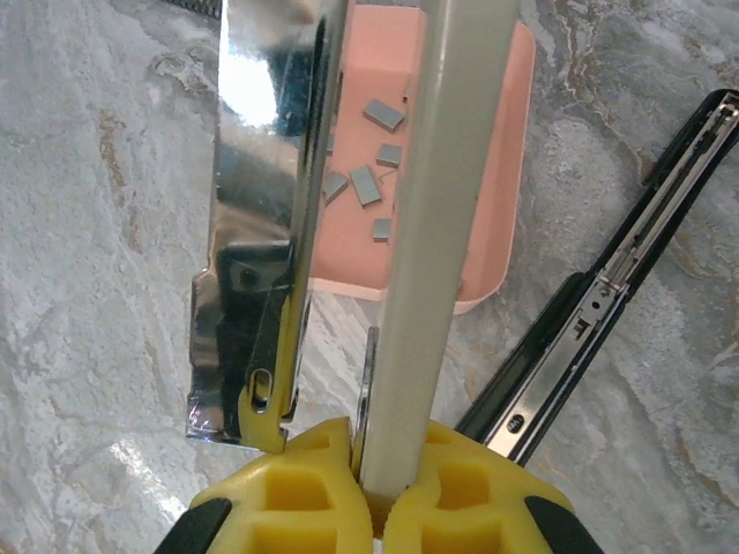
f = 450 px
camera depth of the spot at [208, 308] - 6.9 centimetres
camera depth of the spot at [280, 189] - 6.4 centimetres
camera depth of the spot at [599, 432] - 22.3 centimetres
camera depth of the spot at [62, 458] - 24.2 centimetres
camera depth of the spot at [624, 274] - 22.2 centimetres
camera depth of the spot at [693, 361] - 23.0 centimetres
